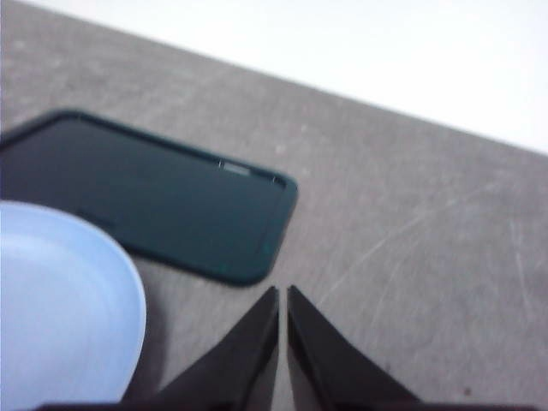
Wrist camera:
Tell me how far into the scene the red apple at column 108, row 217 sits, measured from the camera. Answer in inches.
not in view
